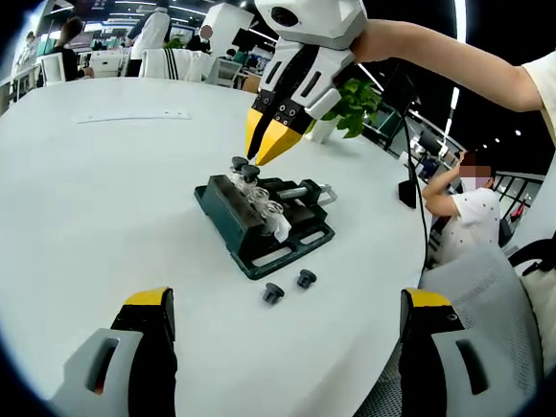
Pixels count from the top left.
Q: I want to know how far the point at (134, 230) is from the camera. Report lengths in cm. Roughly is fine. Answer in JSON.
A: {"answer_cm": 17}
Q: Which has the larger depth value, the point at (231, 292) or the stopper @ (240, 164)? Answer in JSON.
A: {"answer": "stopper @ (240, 164)"}
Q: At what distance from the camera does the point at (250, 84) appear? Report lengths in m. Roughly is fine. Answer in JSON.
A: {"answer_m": 2.80}
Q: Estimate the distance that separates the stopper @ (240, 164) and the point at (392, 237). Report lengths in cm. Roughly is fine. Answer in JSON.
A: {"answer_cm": 37}
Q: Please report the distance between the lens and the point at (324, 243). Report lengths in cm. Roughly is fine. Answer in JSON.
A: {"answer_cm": 28}
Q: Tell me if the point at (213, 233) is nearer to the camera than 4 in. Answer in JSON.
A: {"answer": false}
